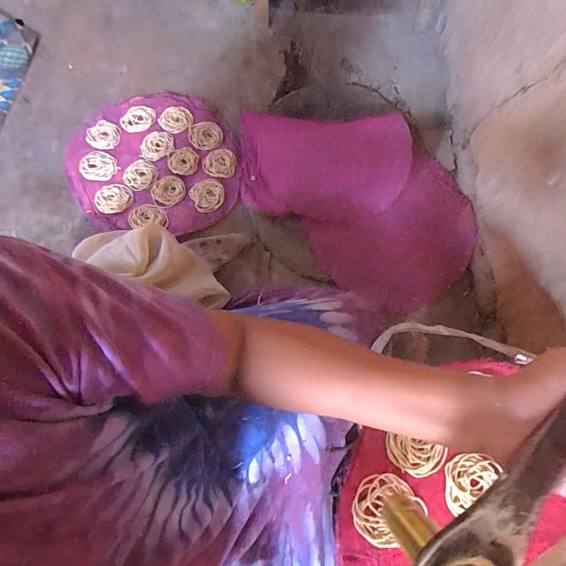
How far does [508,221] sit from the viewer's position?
25.24 inches

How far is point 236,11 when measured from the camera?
3.012ft

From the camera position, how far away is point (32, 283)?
18.7 centimetres

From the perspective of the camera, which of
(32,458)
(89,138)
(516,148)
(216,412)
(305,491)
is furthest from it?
(89,138)

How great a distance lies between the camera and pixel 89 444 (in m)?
0.237

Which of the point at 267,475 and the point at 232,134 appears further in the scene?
the point at 232,134

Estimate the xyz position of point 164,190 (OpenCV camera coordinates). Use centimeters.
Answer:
(-24.1, -18.8, 72.8)

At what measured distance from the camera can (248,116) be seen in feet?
2.518

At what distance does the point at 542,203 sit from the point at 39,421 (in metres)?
0.683

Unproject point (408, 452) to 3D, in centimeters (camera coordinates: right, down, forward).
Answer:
(13.6, 18.3, 38.6)

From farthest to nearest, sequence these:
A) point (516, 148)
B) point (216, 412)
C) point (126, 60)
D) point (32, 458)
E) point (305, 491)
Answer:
point (126, 60) → point (516, 148) → point (305, 491) → point (216, 412) → point (32, 458)

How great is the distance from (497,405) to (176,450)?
0.305 m

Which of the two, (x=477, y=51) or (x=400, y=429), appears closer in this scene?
(x=400, y=429)

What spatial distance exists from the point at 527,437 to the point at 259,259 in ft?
1.787

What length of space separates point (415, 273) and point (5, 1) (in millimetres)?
1122

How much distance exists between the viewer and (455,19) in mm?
874

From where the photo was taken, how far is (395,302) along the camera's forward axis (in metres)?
0.729

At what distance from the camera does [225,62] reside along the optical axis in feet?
2.726

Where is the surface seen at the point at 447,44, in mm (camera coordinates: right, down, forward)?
(412, -595, 894)

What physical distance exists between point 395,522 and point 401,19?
1103 mm

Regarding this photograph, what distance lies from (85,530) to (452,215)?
77.6 centimetres

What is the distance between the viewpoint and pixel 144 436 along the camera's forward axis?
30.9 cm

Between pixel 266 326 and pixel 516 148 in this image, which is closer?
pixel 266 326
